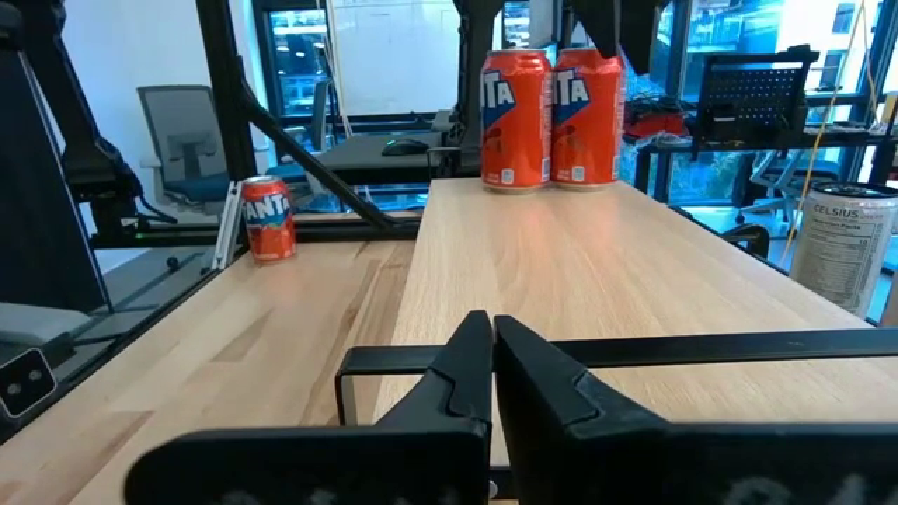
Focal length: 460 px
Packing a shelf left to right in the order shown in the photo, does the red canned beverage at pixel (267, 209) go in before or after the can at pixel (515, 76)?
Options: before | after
before

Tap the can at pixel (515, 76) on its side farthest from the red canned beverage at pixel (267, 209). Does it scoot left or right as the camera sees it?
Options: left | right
left

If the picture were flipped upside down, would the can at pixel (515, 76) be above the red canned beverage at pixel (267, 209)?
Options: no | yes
no

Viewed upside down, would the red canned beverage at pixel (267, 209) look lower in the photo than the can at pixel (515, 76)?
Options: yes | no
no

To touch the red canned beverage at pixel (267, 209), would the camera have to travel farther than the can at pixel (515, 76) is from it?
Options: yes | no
yes

